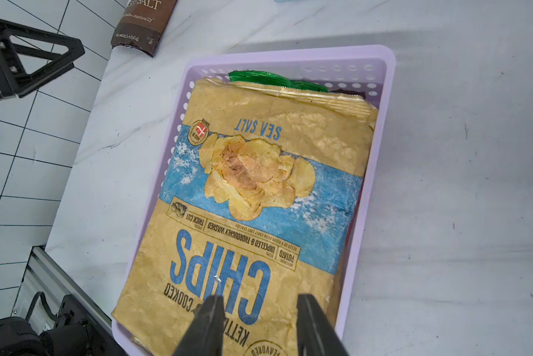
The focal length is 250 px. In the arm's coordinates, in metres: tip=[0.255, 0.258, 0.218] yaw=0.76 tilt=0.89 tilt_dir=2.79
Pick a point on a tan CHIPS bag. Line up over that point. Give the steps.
Tan CHIPS bag: pixel (252, 215)
Where the gripper would land: (340, 276)
Error right in the picture ≈ -0.076 m
Error up in the picture ≈ 0.050 m
Picture right, in the arm's axes = (cos(yaw), sin(yaw)) = (cos(0.76), sin(0.76)) = (0.725, 0.689)
Picture up, in the arm's axes = (-sin(yaw), cos(yaw)) = (-0.689, 0.725)
Move = error right × picture right + error up × picture up = -0.076 × (0.725, 0.689) + 0.050 × (-0.689, 0.725) = (-0.090, -0.016) m
New position = tip + move = (0.255, 0.258) + (-0.090, -0.016) = (0.165, 0.242) m
Length of the move = √((-0.090)² + (-0.016)²) = 0.091 m
Lined up already (within 0.02 m)? 0.091 ≥ 0.02, so no
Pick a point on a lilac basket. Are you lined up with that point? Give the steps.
Lilac basket: pixel (353, 67)
Where the gripper would land: (340, 276)
Error right in the picture ≈ 0.029 m
Error up in the picture ≈ 0.178 m
Picture right, in the arm's axes = (cos(yaw), sin(yaw)) = (cos(0.76), sin(0.76)) = (0.725, 0.689)
Picture up, in the arm's axes = (-sin(yaw), cos(yaw)) = (-0.689, 0.725)
Move = error right × picture right + error up × picture up = 0.029 × (0.725, 0.689) + 0.178 × (-0.689, 0.725) = (-0.102, 0.149) m
New position = tip + move = (0.255, 0.258) + (-0.102, 0.149) = (0.153, 0.407) m
Length of the move = √((-0.102)² + 0.149²) = 0.181 m
Lined up (within 0.02 m)? 0.181 ≥ 0.02, so no
